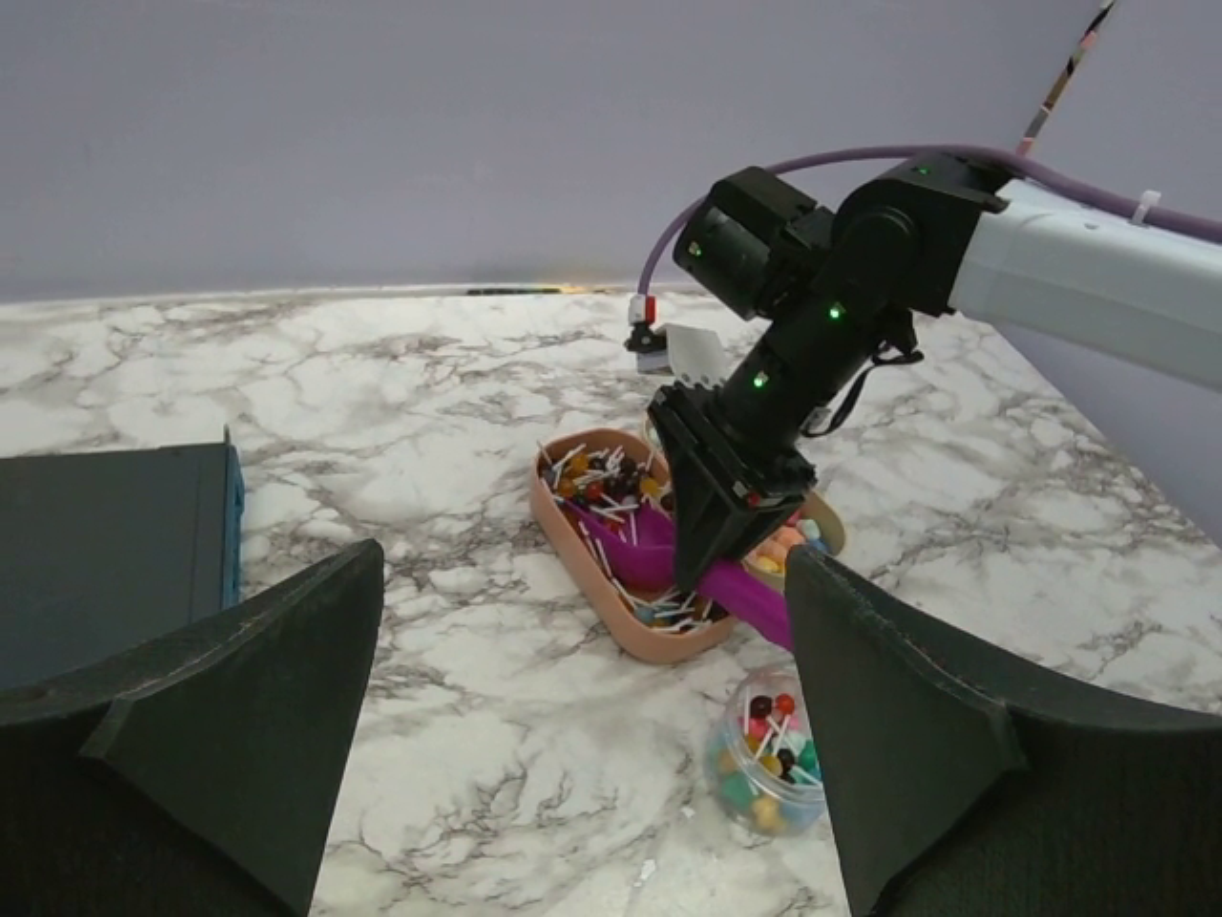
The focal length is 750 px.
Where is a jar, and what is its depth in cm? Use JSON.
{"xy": [760, 763], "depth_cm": 43.5}
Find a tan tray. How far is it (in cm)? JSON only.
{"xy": [642, 640], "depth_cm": 48.6}
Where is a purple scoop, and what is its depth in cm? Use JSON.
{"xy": [642, 564], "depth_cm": 52.4}
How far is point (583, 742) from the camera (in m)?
0.462
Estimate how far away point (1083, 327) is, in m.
0.330
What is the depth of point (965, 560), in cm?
64.2
